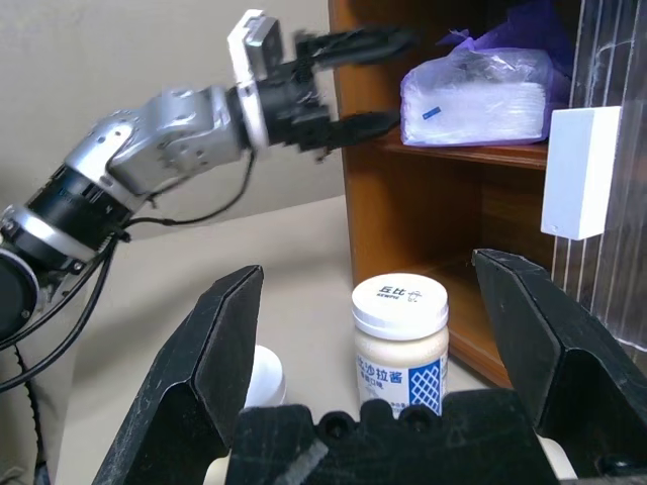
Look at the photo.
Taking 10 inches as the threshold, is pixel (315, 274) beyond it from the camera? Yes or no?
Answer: yes
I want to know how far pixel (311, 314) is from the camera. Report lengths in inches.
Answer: 15.1
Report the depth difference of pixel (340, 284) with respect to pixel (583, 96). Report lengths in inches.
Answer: 10.7
